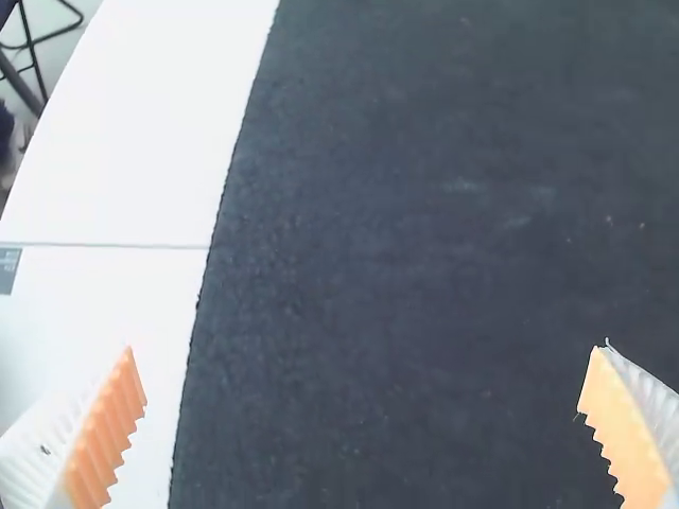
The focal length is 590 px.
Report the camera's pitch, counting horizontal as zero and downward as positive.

62°

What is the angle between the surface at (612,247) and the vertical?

89°

